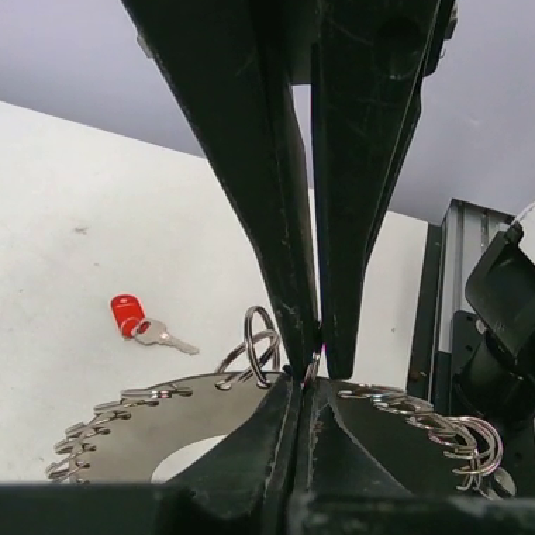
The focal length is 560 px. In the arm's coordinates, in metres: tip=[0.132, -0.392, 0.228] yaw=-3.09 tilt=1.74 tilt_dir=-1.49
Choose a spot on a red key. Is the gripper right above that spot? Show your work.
Red key: pixel (127, 311)
Going straight down, the gripper lands at: (305, 389)
Gap right in the picture: about -0.117 m
Gap up in the picture: about 0.234 m
Picture right, in the arm's axes = (cos(yaw), sin(yaw)) = (cos(-3.09), sin(-3.09)) = (-0.999, -0.052)
Picture up, in the arm's axes = (-sin(yaw), cos(yaw)) = (0.052, -0.999)
Move = gap right * picture right + gap up * picture up = -0.117 * (-0.999, -0.052) + 0.234 * (0.052, -0.999) = (0.129, -0.228) m
Target = tip + move = (0.132, -0.392) + (0.129, -0.228) = (0.261, -0.620) m
Distance to move = sqrt(0.129^2 + (-0.228)^2) = 0.262 m
Lined up (within 0.02 m)? 0.262 >= 0.02, so no
